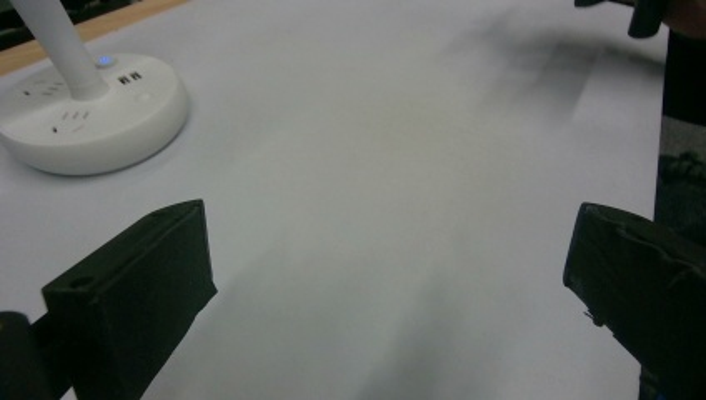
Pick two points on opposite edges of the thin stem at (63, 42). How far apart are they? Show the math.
Physical span ≈ 2.0 cm
Edge pixels: (47, 52), (77, 34)
Apparent span = √((77 - 47)² + (52 - 34)²) = 35 px
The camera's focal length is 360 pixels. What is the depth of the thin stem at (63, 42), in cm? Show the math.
Distance = focal length · physical span / apparent span = 360 · 2.0 / 35 = 20.6 cm
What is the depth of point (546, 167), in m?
0.260
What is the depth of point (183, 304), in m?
0.077
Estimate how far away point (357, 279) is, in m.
0.197
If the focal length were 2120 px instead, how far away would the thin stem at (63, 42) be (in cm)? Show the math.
Distance = focal length · physical span / apparent span = 2120 · 2.0 / 35 = 121.1 cm
